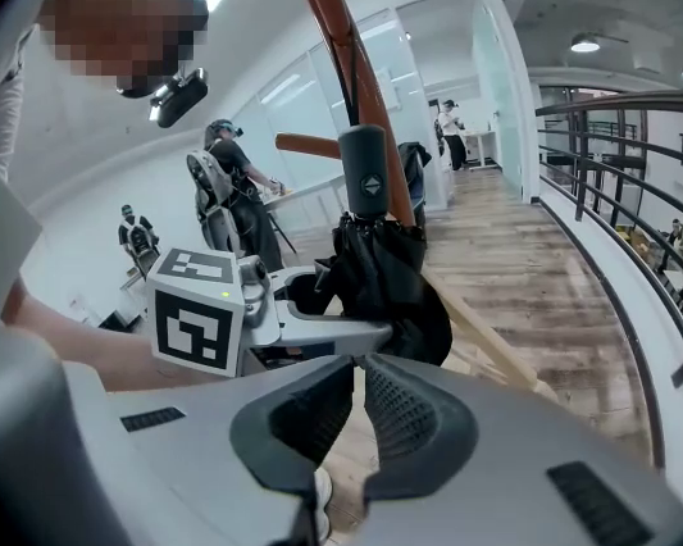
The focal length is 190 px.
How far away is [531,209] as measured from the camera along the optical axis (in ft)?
4.54

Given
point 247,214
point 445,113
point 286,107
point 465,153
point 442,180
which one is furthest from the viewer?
point 465,153

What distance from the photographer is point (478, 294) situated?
962 millimetres

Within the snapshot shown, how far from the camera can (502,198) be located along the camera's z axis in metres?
1.78

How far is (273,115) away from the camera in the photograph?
2.39m

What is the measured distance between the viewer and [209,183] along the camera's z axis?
1.22 m

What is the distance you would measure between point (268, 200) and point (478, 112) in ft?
15.30

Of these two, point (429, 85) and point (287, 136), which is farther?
point (429, 85)

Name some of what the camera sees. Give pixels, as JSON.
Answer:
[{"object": "railing", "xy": [647, 180]}]

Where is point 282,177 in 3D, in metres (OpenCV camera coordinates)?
(-1.028, -1.610, 3.029)

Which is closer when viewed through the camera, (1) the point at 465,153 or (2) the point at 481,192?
(2) the point at 481,192

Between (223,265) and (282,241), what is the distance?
307.9 cm

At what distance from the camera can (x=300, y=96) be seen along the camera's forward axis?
6.652 ft

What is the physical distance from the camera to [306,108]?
209.4cm

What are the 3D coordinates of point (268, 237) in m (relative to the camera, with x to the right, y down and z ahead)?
(-0.610, -0.287, 1.555)

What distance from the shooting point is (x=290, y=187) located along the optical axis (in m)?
3.10

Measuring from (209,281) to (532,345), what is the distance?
110.0 centimetres

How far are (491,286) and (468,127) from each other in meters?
4.29
